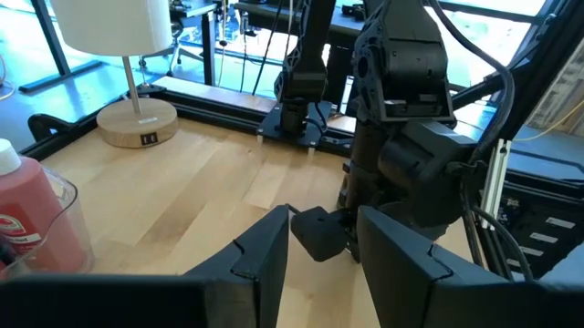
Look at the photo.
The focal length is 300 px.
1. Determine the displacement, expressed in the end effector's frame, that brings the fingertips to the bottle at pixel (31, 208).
left by 10.0 inches, then down by 2.9 inches, then forward by 5.6 inches
